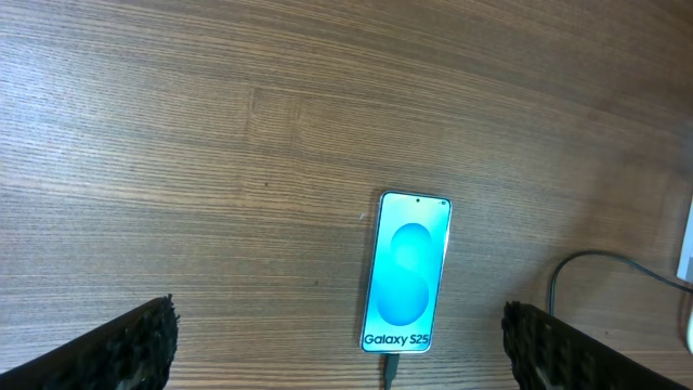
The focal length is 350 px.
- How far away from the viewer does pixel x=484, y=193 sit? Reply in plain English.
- Its depth is about 342 mm.
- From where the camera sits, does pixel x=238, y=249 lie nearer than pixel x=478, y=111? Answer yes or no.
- Yes.
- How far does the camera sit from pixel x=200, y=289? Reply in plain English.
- The depth is 275 mm.
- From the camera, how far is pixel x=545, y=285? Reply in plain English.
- 374 mm, roughly.
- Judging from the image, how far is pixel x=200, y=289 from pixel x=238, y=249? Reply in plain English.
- Looks like 42 mm.
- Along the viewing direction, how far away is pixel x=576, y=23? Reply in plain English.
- The camera is 358 mm from pixel x=576, y=23.
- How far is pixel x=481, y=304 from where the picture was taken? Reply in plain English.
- That's 352 mm.
